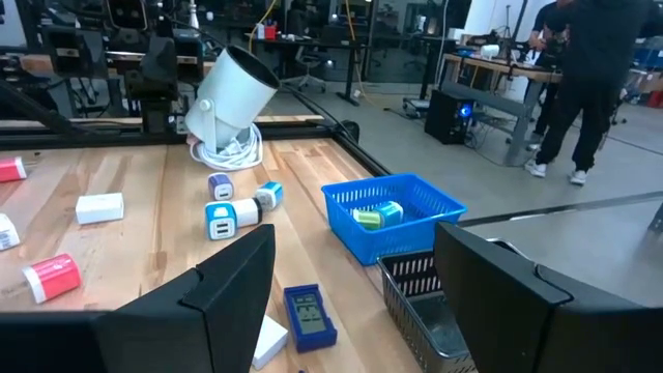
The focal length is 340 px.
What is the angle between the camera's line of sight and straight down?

62 degrees

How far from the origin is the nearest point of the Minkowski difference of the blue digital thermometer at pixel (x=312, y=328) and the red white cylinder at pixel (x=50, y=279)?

7.6 in

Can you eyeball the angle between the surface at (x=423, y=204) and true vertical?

10 degrees

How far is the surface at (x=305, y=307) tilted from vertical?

84 degrees

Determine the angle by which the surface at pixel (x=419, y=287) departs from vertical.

15 degrees

